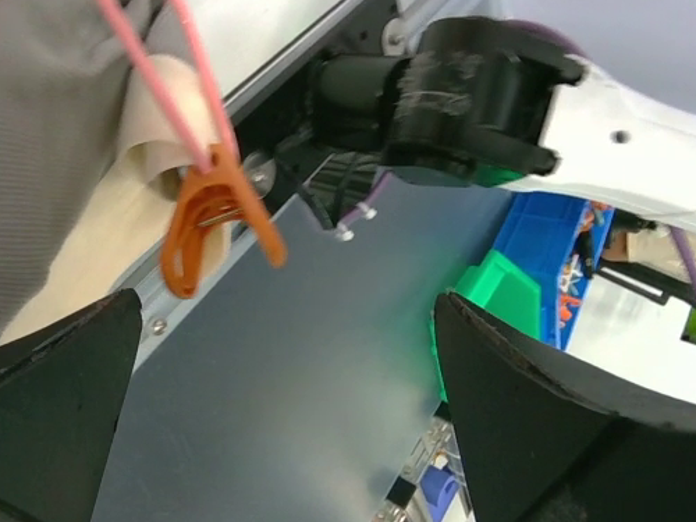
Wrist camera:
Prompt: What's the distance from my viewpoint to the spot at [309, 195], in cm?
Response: Somewhere near 34.6 cm.

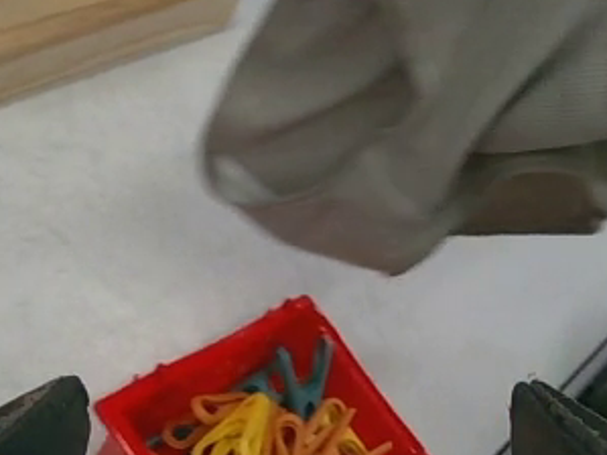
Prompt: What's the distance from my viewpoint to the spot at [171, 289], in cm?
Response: Somewhere near 51.0 cm.

